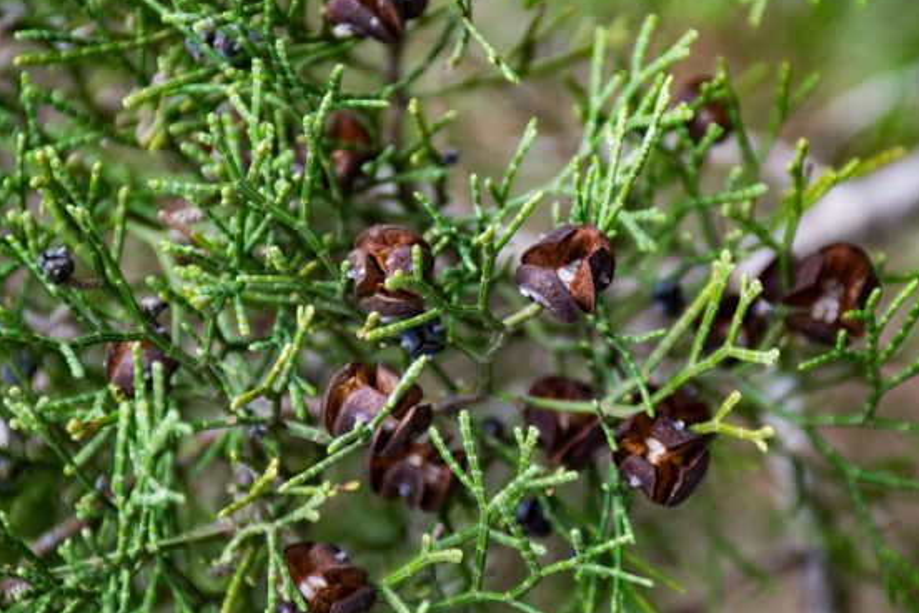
Input: Determine the physical width of the dried cone scale at (x=665, y=450). (Unit: meters)
Output: 0.012 meters
Input: What's the depth to the dried cone scale at (x=665, y=450)?
A. 0.104 meters
B. 0.201 meters
Output: B
